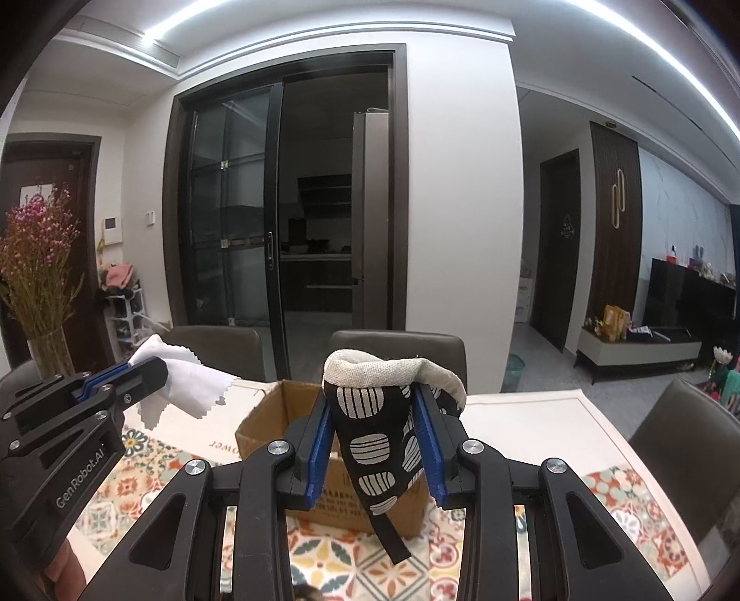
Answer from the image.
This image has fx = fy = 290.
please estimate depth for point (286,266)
343.9 cm.
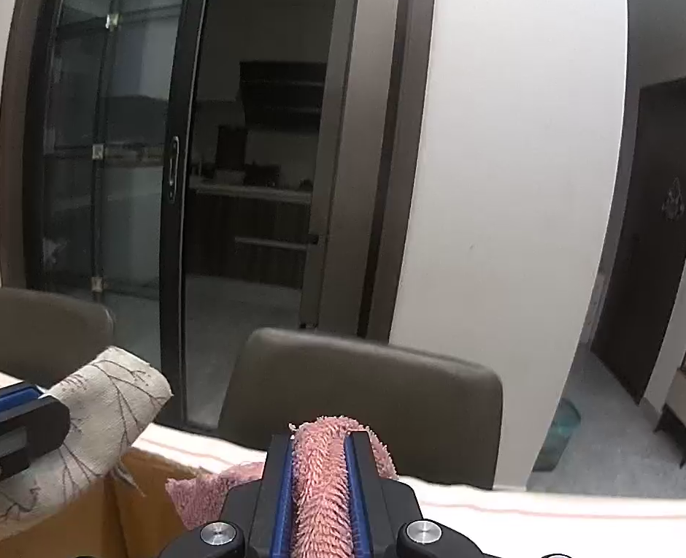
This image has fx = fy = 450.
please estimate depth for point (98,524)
24.8 cm.
